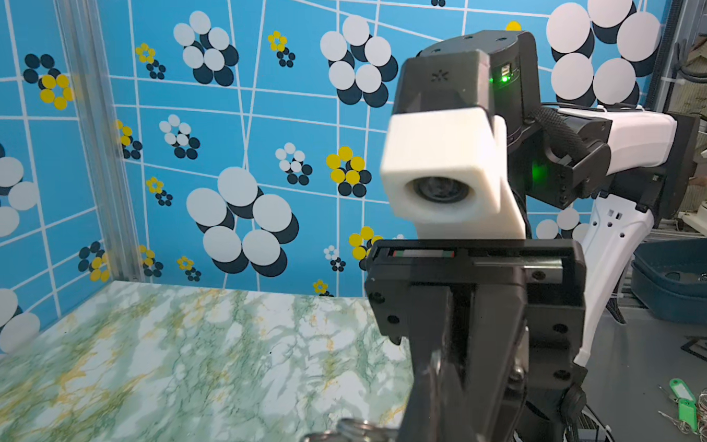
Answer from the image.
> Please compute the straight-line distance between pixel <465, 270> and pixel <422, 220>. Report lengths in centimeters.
It comes to 4.5 centimetres.
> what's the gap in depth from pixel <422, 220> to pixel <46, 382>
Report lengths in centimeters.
Looks like 49.9 centimetres.
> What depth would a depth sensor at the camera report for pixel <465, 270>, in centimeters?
Estimated at 14.3 centimetres.
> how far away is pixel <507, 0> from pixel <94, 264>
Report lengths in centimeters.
About 89.3 centimetres apart.
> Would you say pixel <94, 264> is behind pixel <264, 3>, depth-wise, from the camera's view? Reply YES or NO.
YES.
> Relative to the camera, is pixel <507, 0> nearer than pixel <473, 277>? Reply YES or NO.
NO.
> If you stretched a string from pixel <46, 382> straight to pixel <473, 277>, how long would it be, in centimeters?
roughly 67.3 centimetres
